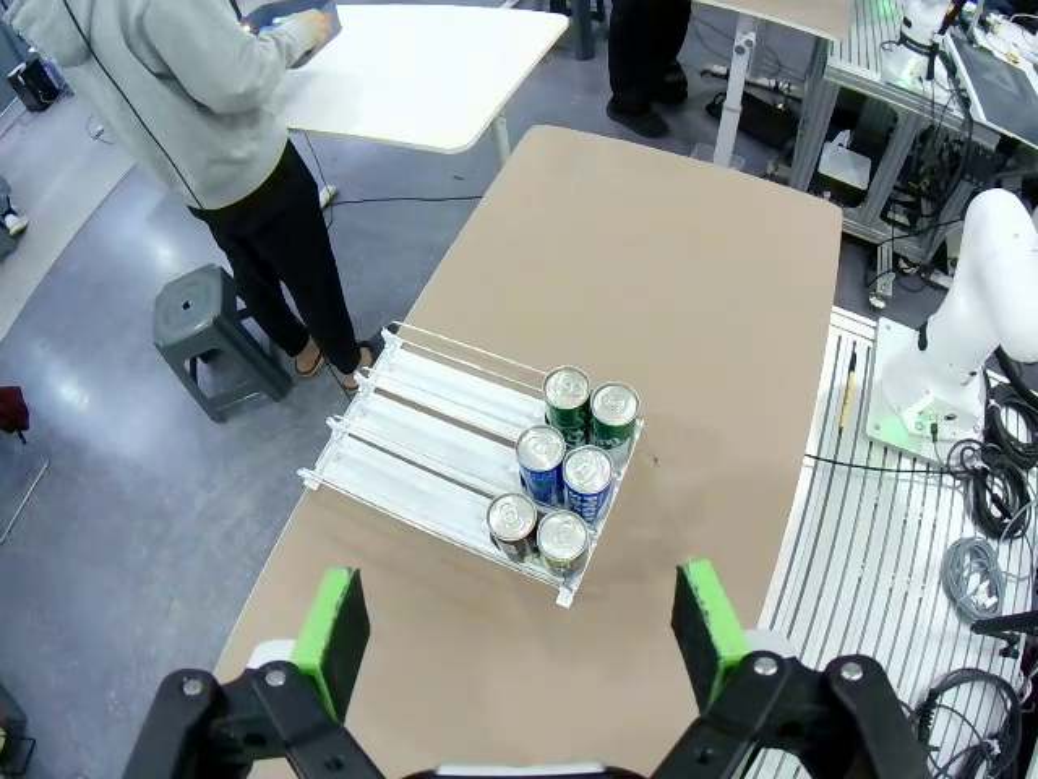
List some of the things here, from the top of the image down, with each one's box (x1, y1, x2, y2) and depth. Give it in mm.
white table: [272, 5, 568, 162]; 1164 mm
gray plastic stool: [152, 265, 292, 422]; 1532 mm
white wire rack: [748, 310, 1036, 779]; 748 mm
white wire rack: [298, 323, 644, 607]; 753 mm
green can: [543, 367, 590, 448]; 617 mm
green can: [590, 383, 641, 463]; 602 mm
blue can: [516, 425, 566, 506]; 586 mm
blue can: [563, 446, 613, 527]; 573 mm
black can: [487, 493, 538, 563]; 576 mm
black can: [537, 511, 590, 579]; 562 mm
coiled gray cable: [941, 537, 1006, 625]; 697 mm

